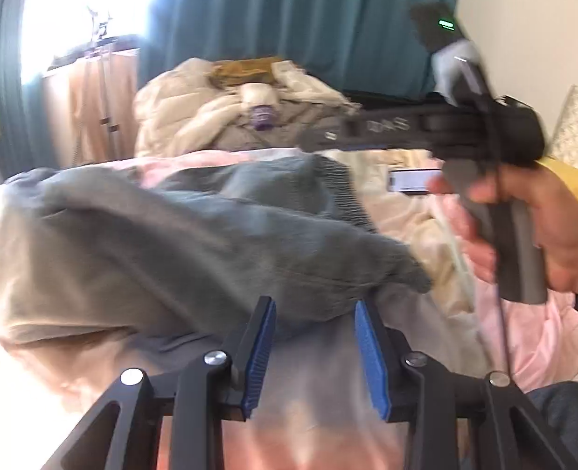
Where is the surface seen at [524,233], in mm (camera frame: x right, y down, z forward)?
(168, 0, 156)

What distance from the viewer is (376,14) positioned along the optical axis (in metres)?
1.185

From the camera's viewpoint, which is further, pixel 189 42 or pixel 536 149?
pixel 189 42

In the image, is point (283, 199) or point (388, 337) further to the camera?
point (283, 199)

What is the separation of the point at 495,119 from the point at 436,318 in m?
0.250

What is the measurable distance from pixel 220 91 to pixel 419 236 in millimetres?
988

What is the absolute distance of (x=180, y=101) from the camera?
36.64 inches

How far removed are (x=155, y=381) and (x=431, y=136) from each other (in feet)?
0.618

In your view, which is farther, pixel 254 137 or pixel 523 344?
pixel 254 137

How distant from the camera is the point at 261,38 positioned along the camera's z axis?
3.876 feet

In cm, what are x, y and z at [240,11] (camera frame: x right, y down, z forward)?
(-25.9, -106.9, 106.4)

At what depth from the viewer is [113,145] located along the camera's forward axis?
3.698 ft

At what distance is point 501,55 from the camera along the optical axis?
38.53 inches

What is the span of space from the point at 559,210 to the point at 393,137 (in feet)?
0.413

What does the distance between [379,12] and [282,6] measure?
557 millimetres

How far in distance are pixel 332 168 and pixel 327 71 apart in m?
1.190

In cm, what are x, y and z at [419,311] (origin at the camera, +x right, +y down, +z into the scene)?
(15.4, 9.2, 31.1)

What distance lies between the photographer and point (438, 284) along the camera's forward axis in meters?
0.372

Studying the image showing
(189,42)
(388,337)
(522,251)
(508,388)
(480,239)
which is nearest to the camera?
(508,388)

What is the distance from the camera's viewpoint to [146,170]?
1.585ft

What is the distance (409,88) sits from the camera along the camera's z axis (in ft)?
5.112

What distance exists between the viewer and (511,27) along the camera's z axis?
84.3 cm

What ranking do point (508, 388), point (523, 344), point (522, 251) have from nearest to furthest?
point (508, 388)
point (522, 251)
point (523, 344)
